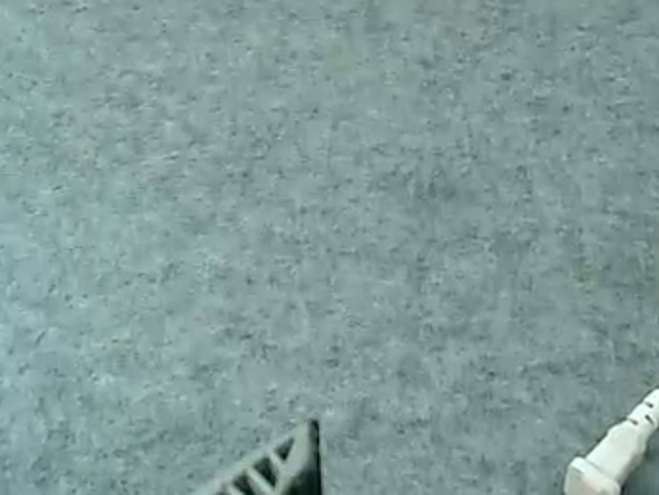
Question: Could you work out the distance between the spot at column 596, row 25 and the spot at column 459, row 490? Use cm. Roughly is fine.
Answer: roughly 18 centimetres

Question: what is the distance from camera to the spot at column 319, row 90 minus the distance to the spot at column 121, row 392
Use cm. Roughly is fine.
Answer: roughly 5 centimetres

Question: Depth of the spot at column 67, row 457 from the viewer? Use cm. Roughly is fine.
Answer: roughly 26 centimetres

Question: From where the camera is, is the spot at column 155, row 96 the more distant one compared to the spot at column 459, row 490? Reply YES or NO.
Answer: YES

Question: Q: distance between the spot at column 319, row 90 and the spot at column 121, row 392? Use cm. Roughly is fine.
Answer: roughly 13 centimetres

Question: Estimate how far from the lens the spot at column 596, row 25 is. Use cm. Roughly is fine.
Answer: roughly 31 centimetres

